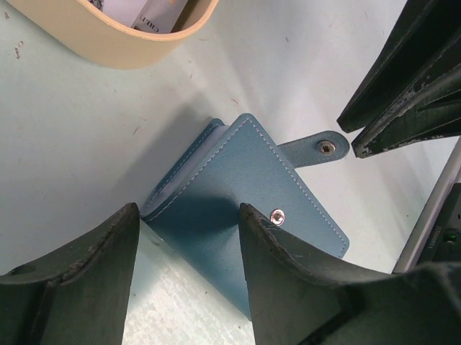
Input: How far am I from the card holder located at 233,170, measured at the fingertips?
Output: 2.9 centimetres
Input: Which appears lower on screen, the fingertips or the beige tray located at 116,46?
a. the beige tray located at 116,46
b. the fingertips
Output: b.
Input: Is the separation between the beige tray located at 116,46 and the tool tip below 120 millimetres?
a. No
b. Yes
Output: b.
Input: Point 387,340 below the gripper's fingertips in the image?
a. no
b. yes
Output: b.
